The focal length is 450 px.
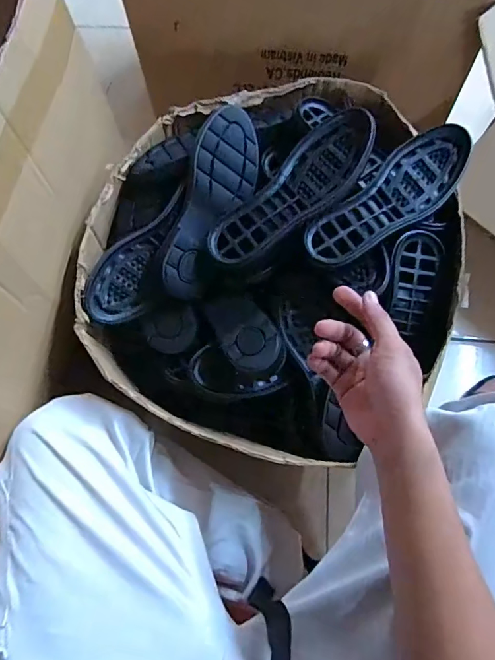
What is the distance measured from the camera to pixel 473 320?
85.8 cm

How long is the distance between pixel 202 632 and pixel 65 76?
606 mm

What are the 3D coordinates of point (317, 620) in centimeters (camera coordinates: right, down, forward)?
(6.0, 24.9, 38.7)

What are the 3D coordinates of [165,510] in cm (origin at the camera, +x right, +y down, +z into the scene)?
(-9.2, 20.3, 50.7)

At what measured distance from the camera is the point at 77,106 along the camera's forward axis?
1.840 ft

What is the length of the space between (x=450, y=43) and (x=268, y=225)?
49.8 cm

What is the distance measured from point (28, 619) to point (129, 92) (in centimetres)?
104.0

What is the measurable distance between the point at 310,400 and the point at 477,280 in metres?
0.447

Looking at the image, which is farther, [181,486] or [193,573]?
[181,486]

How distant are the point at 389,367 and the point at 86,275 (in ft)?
1.304

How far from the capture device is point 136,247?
22.99 inches

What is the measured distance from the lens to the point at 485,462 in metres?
0.348

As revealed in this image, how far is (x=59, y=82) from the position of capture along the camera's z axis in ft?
1.681

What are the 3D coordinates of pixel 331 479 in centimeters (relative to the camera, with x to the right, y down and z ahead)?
(14.6, 25.9, 78.0)

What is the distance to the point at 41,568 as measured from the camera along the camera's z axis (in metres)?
0.437

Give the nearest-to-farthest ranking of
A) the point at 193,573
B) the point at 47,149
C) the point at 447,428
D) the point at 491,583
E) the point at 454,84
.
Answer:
the point at 491,583
the point at 447,428
the point at 193,573
the point at 47,149
the point at 454,84

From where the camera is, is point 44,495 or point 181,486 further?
point 181,486

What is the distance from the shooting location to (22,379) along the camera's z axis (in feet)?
1.835

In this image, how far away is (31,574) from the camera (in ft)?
1.433

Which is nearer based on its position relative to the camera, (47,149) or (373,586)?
(373,586)

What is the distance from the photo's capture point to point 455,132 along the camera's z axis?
55.5 centimetres

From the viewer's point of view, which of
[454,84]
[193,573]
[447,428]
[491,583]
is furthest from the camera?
[454,84]

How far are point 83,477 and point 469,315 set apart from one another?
0.730 meters
